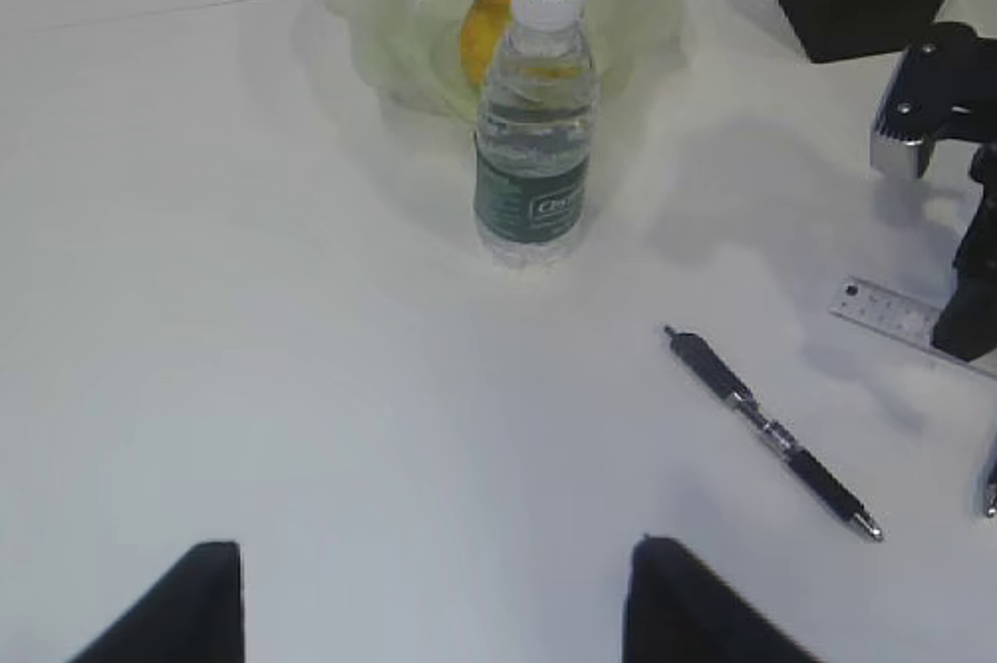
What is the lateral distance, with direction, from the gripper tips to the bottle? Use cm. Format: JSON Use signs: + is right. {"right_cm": 5.3}
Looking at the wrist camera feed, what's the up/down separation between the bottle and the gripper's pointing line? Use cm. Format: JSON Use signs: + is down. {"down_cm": -0.4}
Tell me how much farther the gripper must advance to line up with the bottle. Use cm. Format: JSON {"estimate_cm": 37.3}
